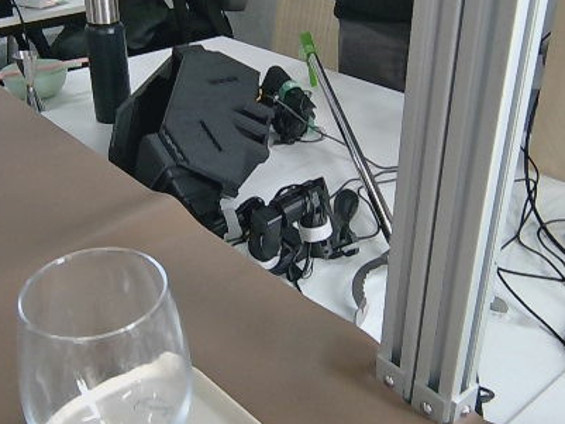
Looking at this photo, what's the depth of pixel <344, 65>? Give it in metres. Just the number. 1.444
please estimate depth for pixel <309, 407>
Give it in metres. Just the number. 0.483
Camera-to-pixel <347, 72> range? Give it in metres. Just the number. 1.449
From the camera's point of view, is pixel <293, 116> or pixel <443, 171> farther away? pixel <293, 116>
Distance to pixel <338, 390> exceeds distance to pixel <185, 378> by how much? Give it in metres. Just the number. 0.193
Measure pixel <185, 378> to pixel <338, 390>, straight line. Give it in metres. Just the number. 0.218
